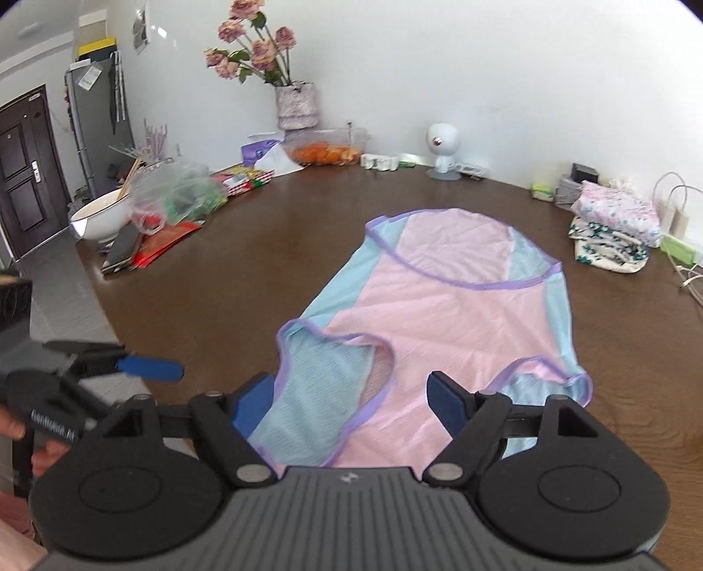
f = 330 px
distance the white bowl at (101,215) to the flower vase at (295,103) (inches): 25.5
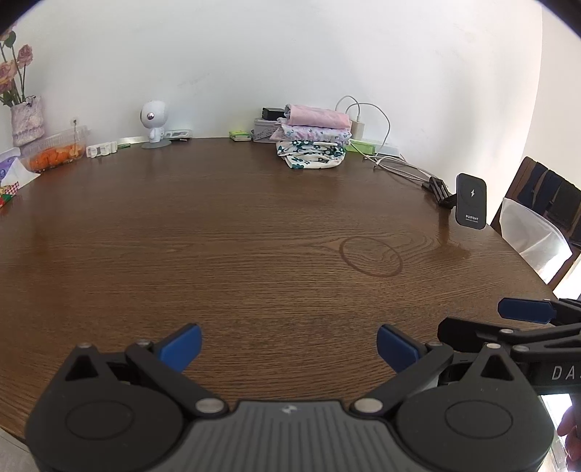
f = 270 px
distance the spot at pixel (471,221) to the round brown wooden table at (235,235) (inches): 14.5
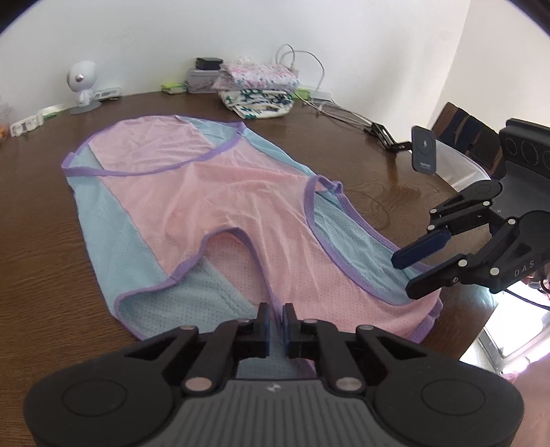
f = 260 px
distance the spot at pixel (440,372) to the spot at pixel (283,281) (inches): 6.0
